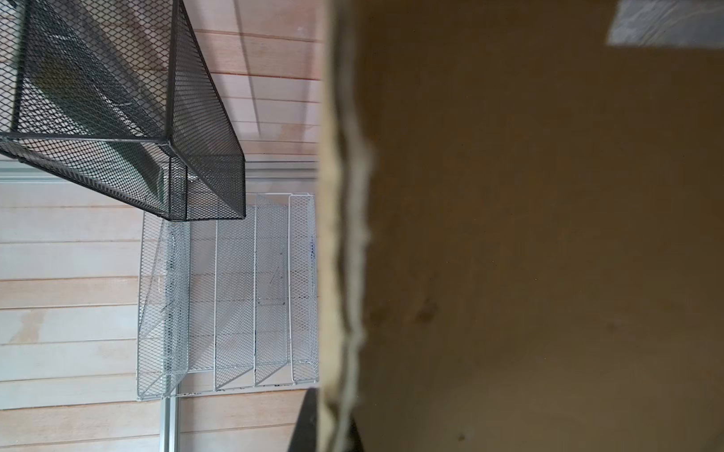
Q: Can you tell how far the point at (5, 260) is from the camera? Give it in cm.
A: 51.2
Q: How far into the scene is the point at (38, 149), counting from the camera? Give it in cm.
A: 19.2
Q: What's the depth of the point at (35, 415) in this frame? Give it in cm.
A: 49.9
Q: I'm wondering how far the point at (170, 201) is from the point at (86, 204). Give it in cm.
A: 31.3
